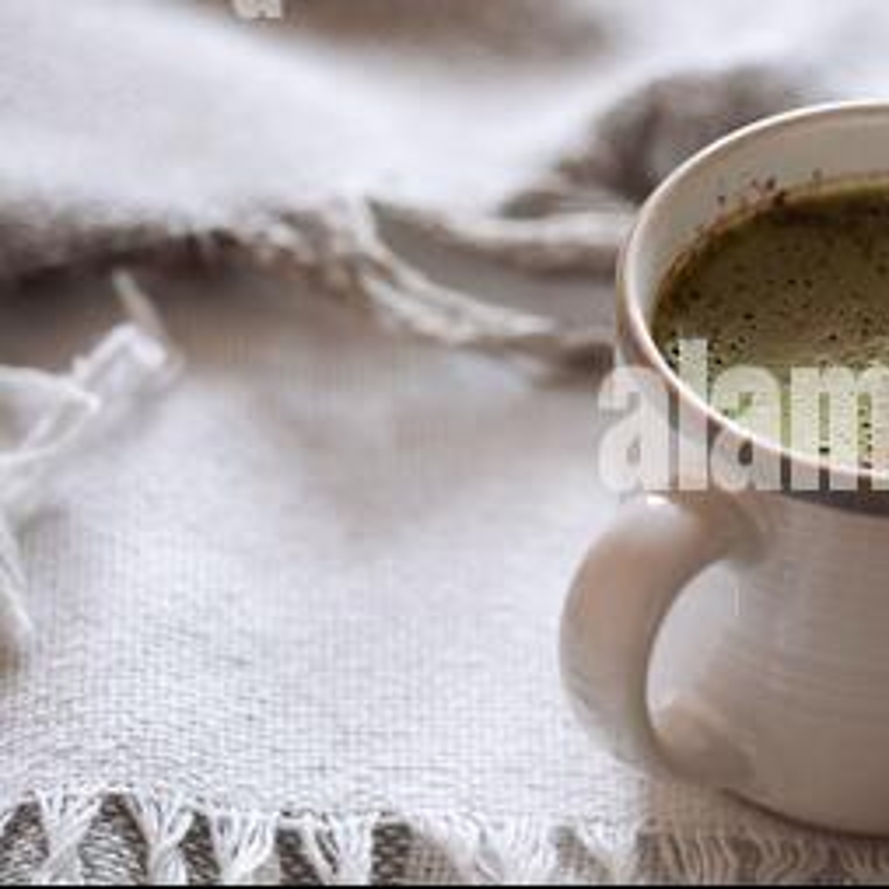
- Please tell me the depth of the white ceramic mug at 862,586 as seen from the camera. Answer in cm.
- Close to 53.4 cm.
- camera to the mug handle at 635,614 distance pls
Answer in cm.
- Around 53.3 cm.
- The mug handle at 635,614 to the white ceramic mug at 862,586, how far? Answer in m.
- I get 0.034 m.
